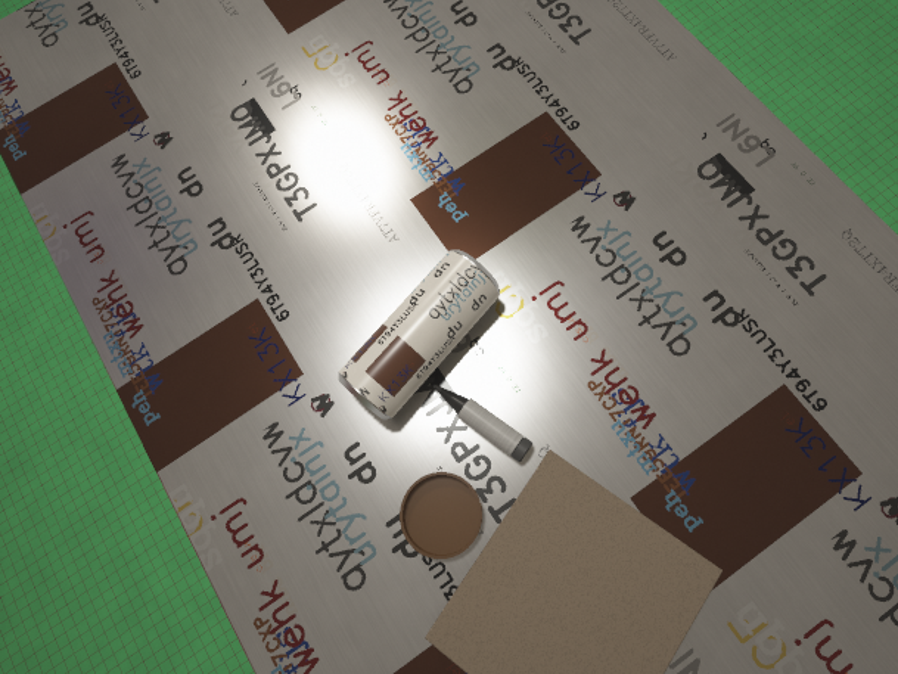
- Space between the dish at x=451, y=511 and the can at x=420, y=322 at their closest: 1.9 inches
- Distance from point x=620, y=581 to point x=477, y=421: 5.7 inches
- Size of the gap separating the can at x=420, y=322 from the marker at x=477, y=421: 0.3 inches
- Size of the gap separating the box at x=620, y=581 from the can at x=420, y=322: 4.1 inches
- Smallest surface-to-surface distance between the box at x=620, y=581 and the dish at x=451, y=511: 0.3 inches
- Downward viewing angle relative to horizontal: 74°
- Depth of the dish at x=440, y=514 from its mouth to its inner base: 0.3 inches
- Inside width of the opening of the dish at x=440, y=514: 2.2 inches
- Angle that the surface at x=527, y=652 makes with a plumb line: 90°
